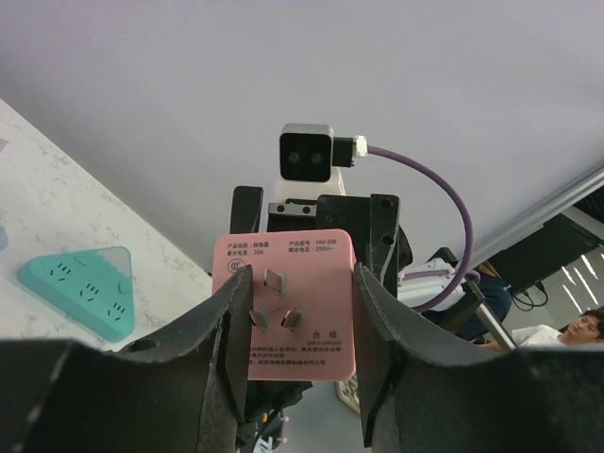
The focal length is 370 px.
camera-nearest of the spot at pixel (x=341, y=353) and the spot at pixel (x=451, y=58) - The spot at pixel (x=341, y=353)
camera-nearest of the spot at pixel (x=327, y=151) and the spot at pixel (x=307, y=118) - The spot at pixel (x=327, y=151)
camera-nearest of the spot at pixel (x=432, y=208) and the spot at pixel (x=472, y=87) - The spot at pixel (x=472, y=87)
